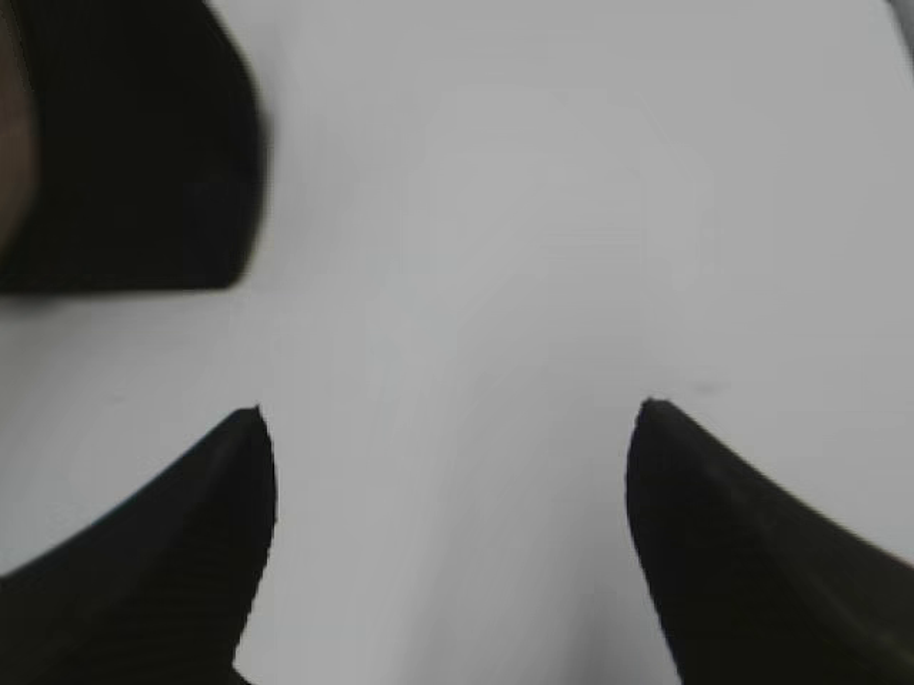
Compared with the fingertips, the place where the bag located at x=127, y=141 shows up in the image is higher.
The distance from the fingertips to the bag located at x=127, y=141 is 29.8 centimetres.
